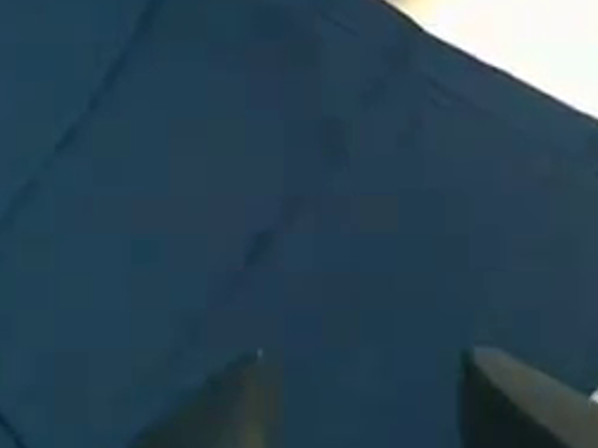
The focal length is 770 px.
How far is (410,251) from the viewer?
0.262m

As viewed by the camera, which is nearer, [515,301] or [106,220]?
[515,301]

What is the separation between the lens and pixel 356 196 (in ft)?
0.902

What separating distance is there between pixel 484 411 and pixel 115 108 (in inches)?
10.44

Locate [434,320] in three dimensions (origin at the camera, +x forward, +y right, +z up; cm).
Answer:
(25.4, 4.4, -3.2)

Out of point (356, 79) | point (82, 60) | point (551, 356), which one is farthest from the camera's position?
point (82, 60)

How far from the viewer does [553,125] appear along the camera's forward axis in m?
0.254

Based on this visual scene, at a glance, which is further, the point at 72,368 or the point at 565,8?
the point at 72,368

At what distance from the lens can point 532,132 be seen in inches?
10.07

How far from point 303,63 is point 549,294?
4.93 inches

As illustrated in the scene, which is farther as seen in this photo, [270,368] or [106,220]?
[106,220]

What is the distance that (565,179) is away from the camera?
9.77 inches

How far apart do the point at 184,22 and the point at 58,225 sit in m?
0.100

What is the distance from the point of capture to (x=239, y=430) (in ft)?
0.255

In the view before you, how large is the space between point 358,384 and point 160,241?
0.322 ft

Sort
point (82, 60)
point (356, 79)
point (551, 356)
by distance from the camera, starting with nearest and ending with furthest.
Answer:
point (551, 356), point (356, 79), point (82, 60)

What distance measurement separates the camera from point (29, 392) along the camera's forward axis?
0.311 metres

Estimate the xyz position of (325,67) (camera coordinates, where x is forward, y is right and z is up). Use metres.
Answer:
(0.292, 0.010, 0.058)

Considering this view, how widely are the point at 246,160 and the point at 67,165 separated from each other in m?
0.086

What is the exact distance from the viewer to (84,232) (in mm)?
319

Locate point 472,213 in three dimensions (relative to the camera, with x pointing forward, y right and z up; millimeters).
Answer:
(257, 57, 3)

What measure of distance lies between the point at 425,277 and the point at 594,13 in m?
0.104

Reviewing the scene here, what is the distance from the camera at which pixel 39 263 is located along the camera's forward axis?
32.4 centimetres
